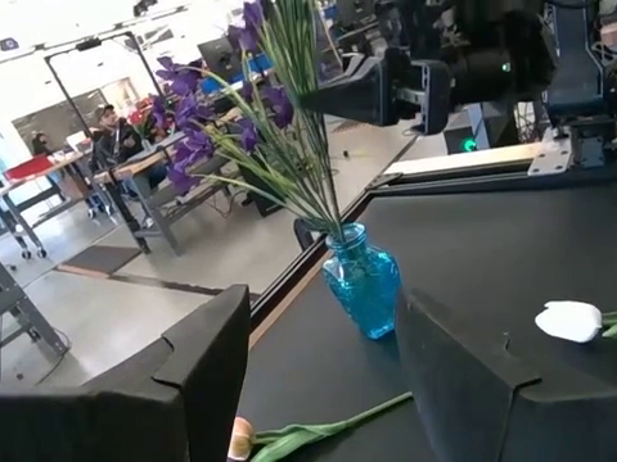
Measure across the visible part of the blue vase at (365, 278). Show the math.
Actual size: about 7.5 cm
Endpoints: (338, 298), (393, 260)
Size in the image = sqrt((393 - 338)^2 + (298 - 260)^2) = 67 px
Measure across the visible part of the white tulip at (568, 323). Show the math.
Actual size: about 3.3 cm
Endpoints: (568, 302), (568, 339)
Size in the image = 339 - 302 = 37 px
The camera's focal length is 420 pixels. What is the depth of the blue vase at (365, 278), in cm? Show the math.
Depth = focal length * actual size / size in the image = 420 * 7.5 / 67 = 47.0 cm
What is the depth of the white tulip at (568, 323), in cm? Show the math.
Depth = focal length * actual size / size in the image = 420 * 3.3 / 37 = 37.5 cm
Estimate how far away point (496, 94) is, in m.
0.414
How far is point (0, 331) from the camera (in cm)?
345.1
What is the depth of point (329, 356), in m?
0.504
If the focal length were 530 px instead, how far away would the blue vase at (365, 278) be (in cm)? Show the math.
Depth = focal length * actual size / size in the image = 530 * 7.5 / 67 = 59.3 cm
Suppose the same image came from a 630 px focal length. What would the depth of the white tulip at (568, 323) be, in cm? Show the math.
Depth = focal length * actual size / size in the image = 630 * 3.3 / 37 = 56.2 cm
